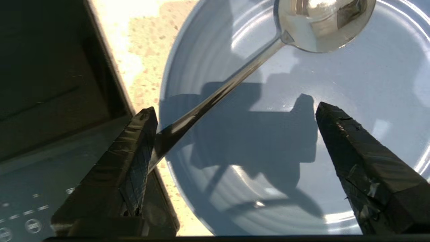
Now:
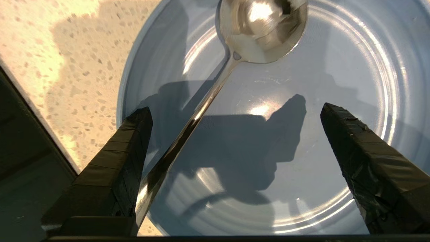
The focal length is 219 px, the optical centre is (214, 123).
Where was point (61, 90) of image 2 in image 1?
[138, 49]
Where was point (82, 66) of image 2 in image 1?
[160, 30]
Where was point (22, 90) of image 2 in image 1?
[108, 45]
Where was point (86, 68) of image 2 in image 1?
[163, 33]
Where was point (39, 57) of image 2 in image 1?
[127, 19]
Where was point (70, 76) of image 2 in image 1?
[148, 38]
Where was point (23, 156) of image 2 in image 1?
[98, 103]
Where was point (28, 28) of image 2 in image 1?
out of view
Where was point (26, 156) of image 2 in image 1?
[100, 103]
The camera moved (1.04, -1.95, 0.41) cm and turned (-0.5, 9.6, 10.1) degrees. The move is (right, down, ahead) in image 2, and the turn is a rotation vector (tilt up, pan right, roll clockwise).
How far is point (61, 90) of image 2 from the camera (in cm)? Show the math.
In image 1: (138, 49)
Lens distortion: small
With the camera's turn undone = (138, 49) rotated by (0.5, -9.6, -10.1) degrees = (80, 60)
Shift in y = 60 - 90 = -30 px
Pixels from centre = 60 - 123 = -63 px
Depth = (focal length · move down - pixels from centre · move ahead) / shift = (219 · (-1.95) - (-63) · 0.41) / (-30) = (-427.05 - (-25.83)) / (-30) = -401.22 / (-30) = 13.4 cm
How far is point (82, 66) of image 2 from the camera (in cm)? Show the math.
In image 1: (160, 30)
Lens distortion: small
With the camera's turn undone = (160, 30) rotated by (0.5, -9.6, -10.1) degrees = (102, 37)
Shift in y = 37 - 66 = -29 px
Pixels from centre = 37 - 123 = -86 px
Depth = (focal length · move down - pixels from centre · move ahead) / shift = (219 · (-1.95) - (-86) · 0.41) / (-29) = (-427.05 - (-35.26)) / (-29) = -391.79 / (-29) = 13.5 cm
